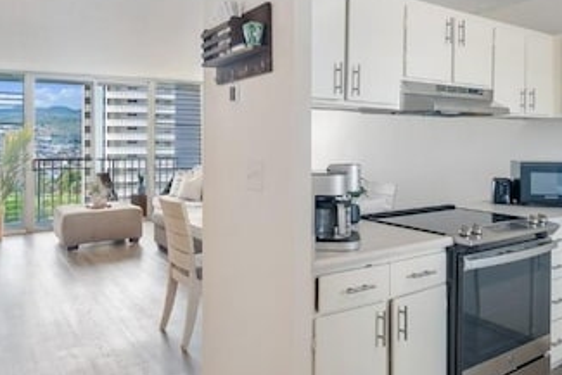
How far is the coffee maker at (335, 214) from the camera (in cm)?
207.6
